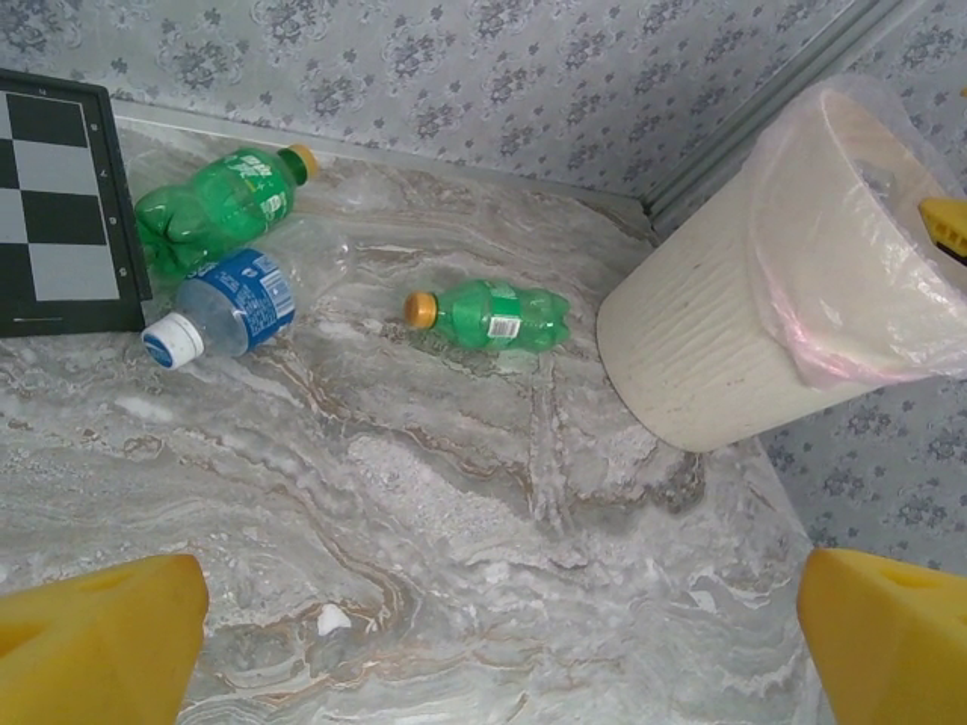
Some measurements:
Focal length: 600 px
Would tapping the board at 71,260 from the left move it closer to the middle of the image?
Answer:
yes
If each half of the frame held a separate inventory, which half's inventory, left or right, would be missing the board at 71,260?
Answer:
right
